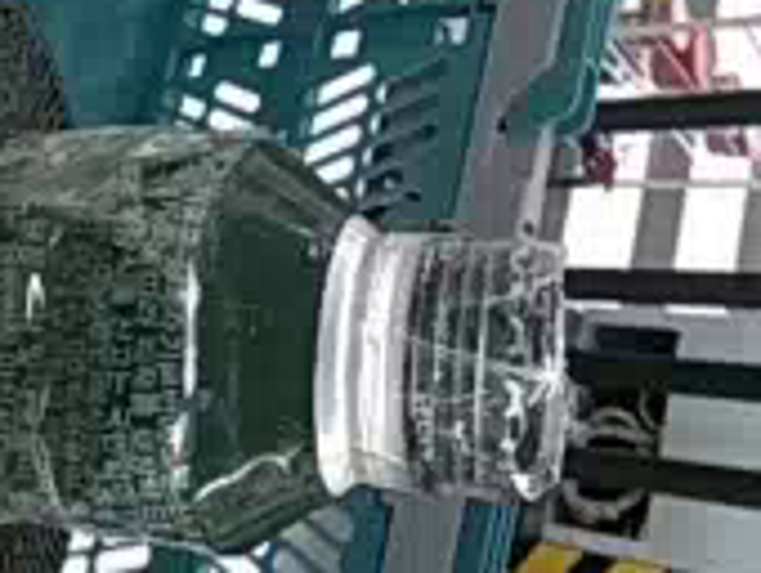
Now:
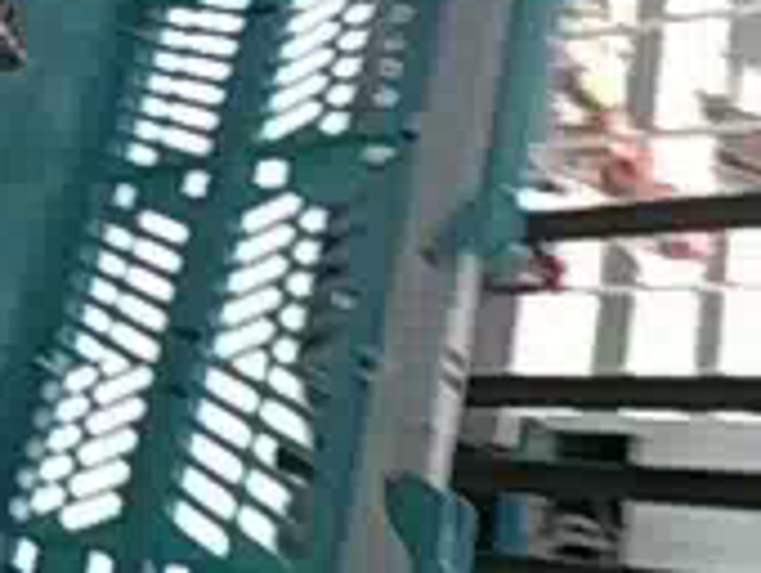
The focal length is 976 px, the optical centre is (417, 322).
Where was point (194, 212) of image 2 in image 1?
[267, 83]
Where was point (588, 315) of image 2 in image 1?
[636, 210]
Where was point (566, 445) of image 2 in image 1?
[605, 338]
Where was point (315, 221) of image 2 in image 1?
[388, 93]
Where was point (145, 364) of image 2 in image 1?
hidden
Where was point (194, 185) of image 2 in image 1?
[267, 56]
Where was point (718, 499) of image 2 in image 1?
[759, 392]
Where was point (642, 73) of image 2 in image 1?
out of view
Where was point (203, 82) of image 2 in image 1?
out of view
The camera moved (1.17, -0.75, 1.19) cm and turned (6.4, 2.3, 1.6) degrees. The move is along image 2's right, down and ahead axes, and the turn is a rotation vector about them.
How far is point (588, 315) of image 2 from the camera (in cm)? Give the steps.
Same point in image 1: (636, 210)
Lens distortion: small
With the camera's turn undone = (636, 210) rotated by (-6.4, -2.3, -1.6) degrees = (592, 315)
Disparity in x = 592 - 588 = 4 px, too small to triangulate
Depth by eye ≈ 273.4 cm
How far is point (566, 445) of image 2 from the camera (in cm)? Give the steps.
Same point in image 1: (605, 338)
Lens distortion: small
With the camera's turn undone = (605, 338) rotated by (-6.4, -2.3, -1.6) degrees = (568, 442)
Disparity in y = 442 - 445 = -3 px, too small to triangulate
Depth by eye ≈ 205.2 cm
